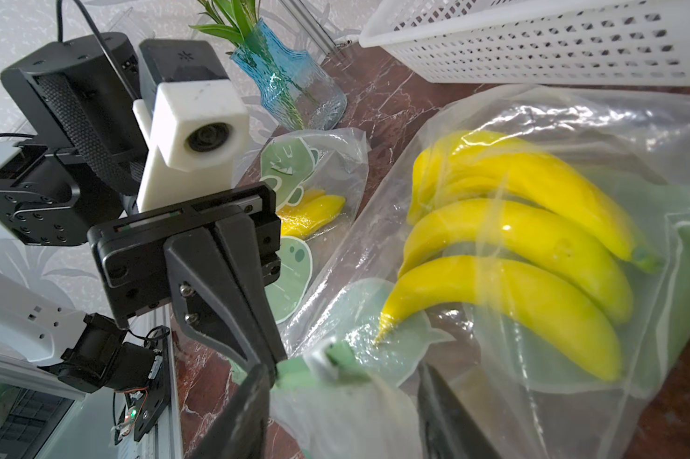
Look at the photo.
If the gripper must move away from the banana at (533,232), should it shift left or right in this view?
(A) left
(B) right
(A)
If the hand sits mid-frame, which side of it, right or left, has more room to spare because of the banana at (533,232)?
(A) left
(B) right
(A)
Swinging the camera to the left, is the white basket at (614,0) lost from view later or earlier than the middle of the current shot?
(A) earlier
(B) later
(A)
